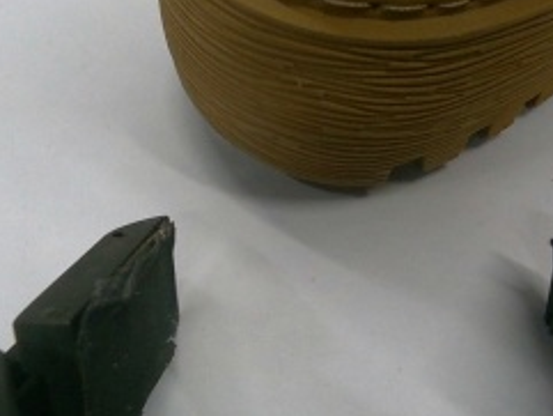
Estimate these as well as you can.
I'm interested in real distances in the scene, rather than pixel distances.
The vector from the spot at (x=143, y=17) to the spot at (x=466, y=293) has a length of 4.8 in.
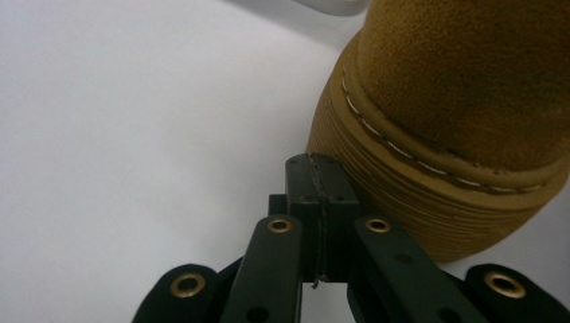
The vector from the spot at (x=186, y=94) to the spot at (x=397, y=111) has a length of 4.7 in.
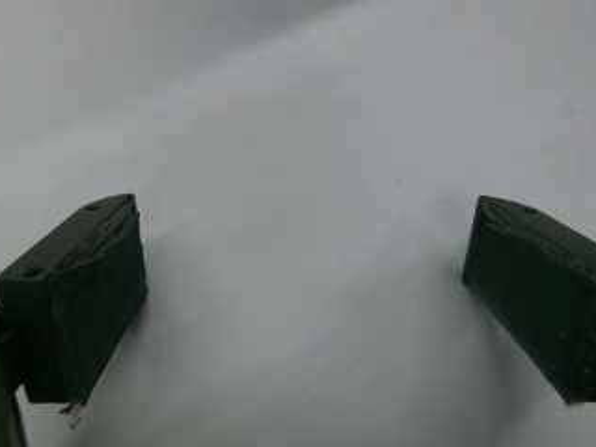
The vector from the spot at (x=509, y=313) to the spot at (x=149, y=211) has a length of 3.5 in.
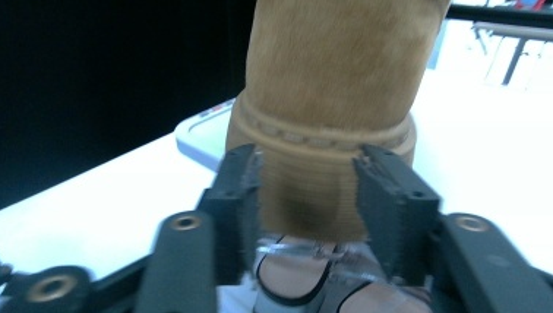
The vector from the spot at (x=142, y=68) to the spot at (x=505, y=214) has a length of 51.6 in.
